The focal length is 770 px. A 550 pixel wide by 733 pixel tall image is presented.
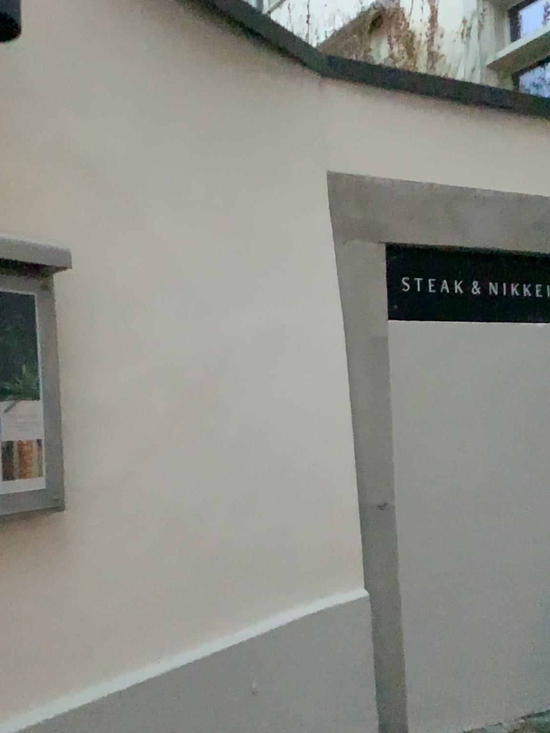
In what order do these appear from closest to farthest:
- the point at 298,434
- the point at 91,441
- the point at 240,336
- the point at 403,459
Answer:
the point at 91,441 < the point at 240,336 < the point at 298,434 < the point at 403,459

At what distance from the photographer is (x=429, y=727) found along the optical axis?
2794 millimetres

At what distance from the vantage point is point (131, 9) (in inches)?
81.2

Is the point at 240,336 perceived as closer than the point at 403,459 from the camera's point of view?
Yes

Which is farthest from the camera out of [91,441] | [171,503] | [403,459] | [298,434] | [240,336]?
[403,459]

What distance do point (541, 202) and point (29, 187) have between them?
224 centimetres

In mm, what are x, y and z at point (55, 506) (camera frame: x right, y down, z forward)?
(-475, 303, 1647)

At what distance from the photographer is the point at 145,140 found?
6.78 feet

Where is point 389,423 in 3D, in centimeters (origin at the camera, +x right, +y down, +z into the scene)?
(42, 21, 282)

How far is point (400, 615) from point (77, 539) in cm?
148

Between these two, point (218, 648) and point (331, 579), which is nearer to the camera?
point (218, 648)

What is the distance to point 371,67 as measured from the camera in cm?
285

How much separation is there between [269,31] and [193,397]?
1272 millimetres

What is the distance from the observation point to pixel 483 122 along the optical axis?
3.13 metres

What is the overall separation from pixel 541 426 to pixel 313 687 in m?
1.49

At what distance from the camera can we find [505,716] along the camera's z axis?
2.95 m

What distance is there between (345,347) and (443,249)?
0.66 metres

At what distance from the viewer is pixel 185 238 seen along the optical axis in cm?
216

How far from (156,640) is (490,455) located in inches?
64.9

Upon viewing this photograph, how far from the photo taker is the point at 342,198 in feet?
9.10

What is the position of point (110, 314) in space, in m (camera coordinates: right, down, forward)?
(-0.41, -0.13, 1.89)

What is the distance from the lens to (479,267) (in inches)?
123

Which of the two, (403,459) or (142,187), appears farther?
(403,459)
